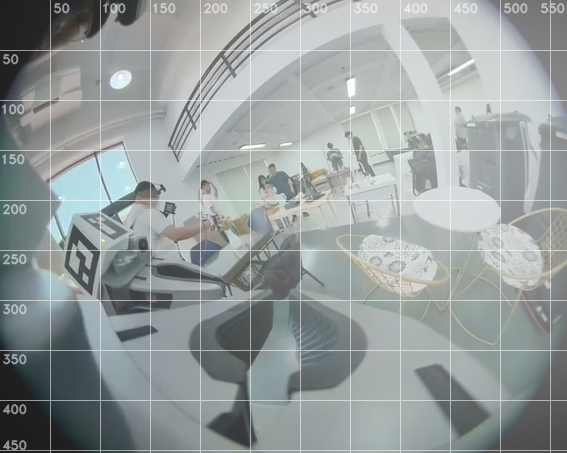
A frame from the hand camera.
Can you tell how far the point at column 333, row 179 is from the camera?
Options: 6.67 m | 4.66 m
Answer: 4.66 m
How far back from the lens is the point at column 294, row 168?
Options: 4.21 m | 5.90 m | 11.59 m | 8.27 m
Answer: 5.90 m
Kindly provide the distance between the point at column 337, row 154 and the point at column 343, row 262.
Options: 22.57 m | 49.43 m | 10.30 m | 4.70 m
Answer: 4.70 m
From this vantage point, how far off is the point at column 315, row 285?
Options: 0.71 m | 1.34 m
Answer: 1.34 m
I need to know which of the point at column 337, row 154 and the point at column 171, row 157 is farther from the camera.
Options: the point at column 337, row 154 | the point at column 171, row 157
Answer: the point at column 337, row 154
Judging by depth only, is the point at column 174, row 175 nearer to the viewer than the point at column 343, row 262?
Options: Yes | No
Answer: No
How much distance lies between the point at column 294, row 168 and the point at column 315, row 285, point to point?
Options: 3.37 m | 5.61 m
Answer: 5.61 m
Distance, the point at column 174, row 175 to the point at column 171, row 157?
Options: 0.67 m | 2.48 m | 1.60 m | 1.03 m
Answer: 0.67 m
